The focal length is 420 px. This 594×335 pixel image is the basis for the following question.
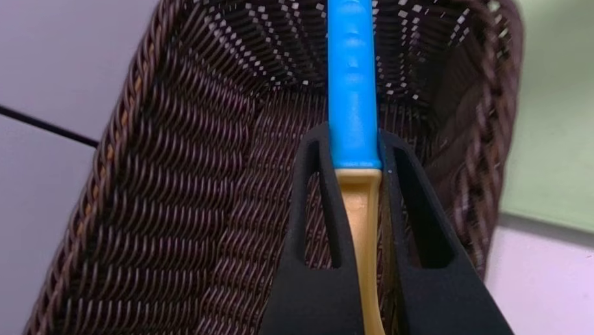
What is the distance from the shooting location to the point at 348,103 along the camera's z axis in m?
0.120

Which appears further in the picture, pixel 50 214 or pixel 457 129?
pixel 50 214

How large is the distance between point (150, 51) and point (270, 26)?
0.071 m

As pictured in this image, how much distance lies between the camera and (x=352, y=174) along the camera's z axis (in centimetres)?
11.5

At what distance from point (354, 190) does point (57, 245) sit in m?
0.184

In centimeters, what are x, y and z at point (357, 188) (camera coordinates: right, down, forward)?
(1.7, 0.6, 11.6)

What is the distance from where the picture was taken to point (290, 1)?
230 mm

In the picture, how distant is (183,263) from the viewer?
28.4 centimetres

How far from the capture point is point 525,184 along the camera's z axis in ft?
0.791

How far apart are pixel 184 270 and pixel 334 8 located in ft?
0.708

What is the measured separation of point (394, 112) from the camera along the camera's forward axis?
11.02 inches

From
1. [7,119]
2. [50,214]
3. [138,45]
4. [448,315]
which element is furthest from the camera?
[138,45]

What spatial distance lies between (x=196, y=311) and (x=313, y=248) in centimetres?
9.6

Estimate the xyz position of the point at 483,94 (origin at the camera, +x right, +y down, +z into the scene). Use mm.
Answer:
(79, -31, 172)

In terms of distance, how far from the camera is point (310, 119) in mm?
302

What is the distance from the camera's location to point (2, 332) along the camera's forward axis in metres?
0.213

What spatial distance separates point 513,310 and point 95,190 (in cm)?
24.0

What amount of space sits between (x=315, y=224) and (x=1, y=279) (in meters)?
0.169

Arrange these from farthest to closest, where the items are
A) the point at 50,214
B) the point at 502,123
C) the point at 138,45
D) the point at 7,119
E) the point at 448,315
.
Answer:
the point at 138,45, the point at 50,214, the point at 7,119, the point at 502,123, the point at 448,315

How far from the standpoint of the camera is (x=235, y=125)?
0.305 metres

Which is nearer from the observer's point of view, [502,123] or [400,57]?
[502,123]

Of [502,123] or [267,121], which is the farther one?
[267,121]

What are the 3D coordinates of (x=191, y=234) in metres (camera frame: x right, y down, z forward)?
(-0.069, 0.044, 0.286)
